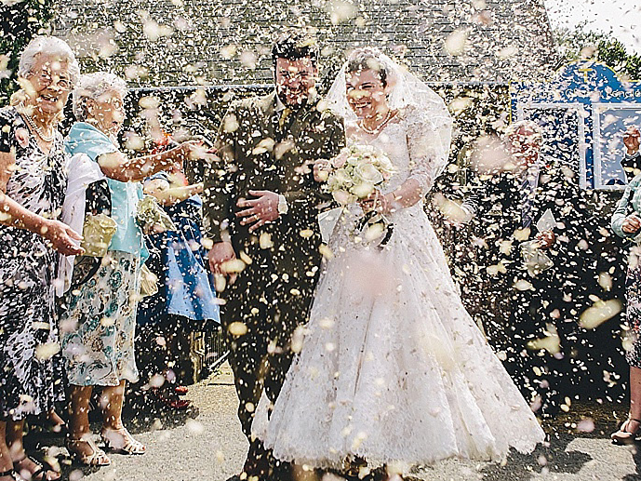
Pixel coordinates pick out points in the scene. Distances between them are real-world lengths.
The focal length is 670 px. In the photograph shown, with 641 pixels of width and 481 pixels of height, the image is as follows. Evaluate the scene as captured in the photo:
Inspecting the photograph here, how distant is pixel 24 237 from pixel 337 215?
1.45 m

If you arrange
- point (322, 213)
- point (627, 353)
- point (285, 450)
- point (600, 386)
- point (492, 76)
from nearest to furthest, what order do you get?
point (285, 450), point (322, 213), point (627, 353), point (600, 386), point (492, 76)

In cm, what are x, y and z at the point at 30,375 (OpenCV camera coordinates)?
(-131, 61, 303)

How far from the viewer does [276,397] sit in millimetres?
3229

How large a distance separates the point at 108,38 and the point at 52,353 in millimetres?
8780

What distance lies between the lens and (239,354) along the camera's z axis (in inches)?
133

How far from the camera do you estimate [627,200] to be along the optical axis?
433cm

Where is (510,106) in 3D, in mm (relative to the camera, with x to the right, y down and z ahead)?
(2821, -1993, 9901)

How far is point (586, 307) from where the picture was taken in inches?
194

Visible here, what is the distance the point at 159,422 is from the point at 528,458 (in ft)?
7.69

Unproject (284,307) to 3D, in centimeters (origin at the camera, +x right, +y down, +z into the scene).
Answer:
(-18, 33, 330)

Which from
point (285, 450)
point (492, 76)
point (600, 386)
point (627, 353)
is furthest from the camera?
point (492, 76)

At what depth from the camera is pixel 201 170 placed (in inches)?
140

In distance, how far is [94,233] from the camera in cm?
342

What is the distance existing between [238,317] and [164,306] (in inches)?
55.8

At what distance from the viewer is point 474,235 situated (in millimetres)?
4744

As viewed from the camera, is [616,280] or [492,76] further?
[492,76]

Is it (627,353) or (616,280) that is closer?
(627,353)

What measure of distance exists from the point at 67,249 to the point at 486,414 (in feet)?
6.65

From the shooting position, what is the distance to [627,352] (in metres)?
4.15

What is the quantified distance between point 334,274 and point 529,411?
1073 millimetres

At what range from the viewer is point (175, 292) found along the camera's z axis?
4690mm

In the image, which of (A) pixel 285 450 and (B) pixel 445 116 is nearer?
(A) pixel 285 450
